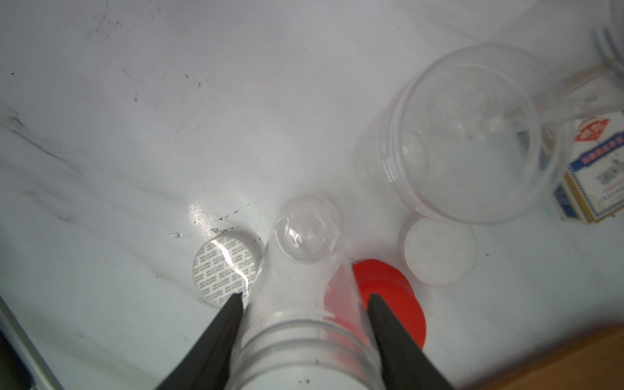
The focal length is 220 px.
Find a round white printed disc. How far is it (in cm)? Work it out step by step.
Location: (224, 263)
Edge pixels: (211, 303), (236, 237)
Size in pixels = √((236 - 211)² + (303 - 237)²) = 71 px
Physical size ≈ 5.7 cm
Distance from the camera = focal length × physical size / size in pixels = 220 × 5.7 / 71 = 17.7 cm
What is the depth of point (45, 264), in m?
0.197
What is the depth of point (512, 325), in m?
0.175
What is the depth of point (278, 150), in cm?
18.2
